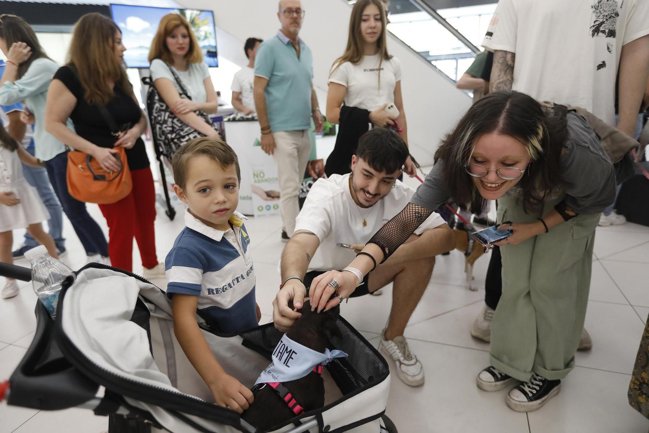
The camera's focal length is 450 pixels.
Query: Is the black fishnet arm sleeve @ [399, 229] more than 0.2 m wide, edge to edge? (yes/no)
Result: No
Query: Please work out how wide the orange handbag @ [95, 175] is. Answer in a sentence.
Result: From the image, the width of the orange handbag @ [95, 175] is estimated at 0.33 m.
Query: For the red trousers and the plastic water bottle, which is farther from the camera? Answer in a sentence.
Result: Of the red trousers and the plastic water bottle, the camera is farther from the red trousers.
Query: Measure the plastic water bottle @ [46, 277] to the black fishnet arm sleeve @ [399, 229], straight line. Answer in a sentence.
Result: The straight-line distance between the plastic water bottle @ [46, 277] and the black fishnet arm sleeve @ [399, 229] is 1.13 m.
